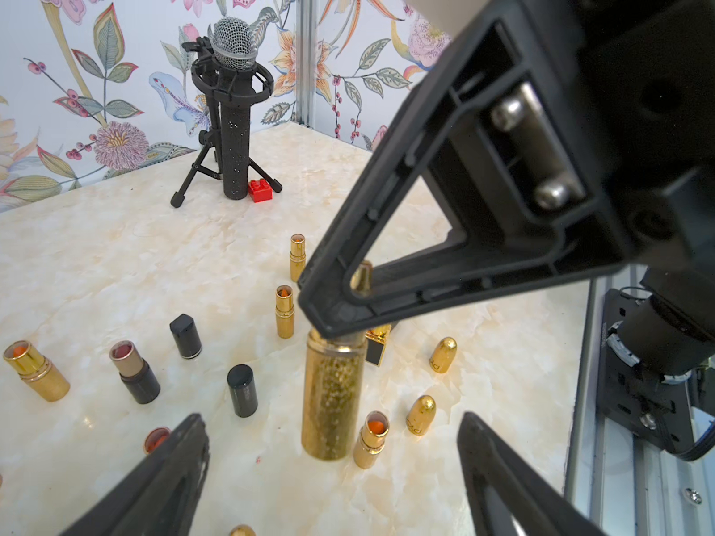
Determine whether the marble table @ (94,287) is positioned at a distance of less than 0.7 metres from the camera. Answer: Yep
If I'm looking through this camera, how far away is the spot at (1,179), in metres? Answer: Somewhere near 0.398 metres.
